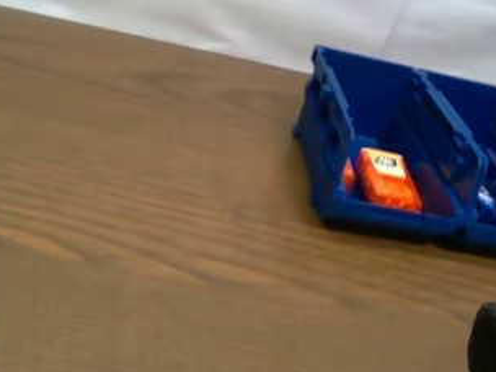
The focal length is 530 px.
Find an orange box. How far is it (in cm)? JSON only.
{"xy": [387, 185], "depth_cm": 39.8}
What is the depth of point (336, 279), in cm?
35.1
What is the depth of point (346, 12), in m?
0.576
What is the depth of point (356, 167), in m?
0.437
